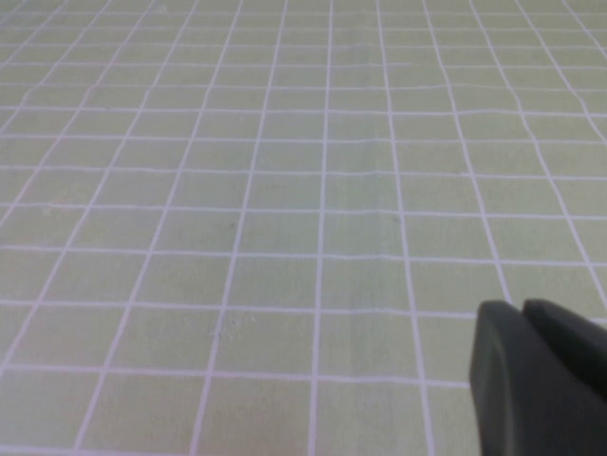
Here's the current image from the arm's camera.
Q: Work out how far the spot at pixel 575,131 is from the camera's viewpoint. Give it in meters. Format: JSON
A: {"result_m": 0.421}
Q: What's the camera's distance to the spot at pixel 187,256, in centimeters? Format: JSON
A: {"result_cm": 33.1}
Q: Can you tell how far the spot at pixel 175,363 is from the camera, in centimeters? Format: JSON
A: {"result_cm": 27.6}
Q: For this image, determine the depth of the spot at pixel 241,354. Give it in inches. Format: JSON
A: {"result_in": 11.0}
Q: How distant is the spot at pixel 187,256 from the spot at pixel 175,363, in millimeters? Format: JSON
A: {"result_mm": 74}
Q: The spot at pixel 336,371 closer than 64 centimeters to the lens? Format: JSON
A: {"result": true}
